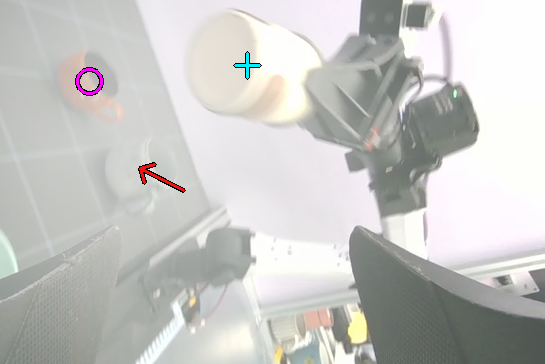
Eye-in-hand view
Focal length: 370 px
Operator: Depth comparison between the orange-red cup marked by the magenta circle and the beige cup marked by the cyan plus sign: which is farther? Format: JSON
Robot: {"answer": "orange-red cup"}
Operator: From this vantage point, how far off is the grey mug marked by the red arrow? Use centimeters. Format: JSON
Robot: {"answer_cm": 52.4}
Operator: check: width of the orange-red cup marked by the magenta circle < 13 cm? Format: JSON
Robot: {"answer": true}
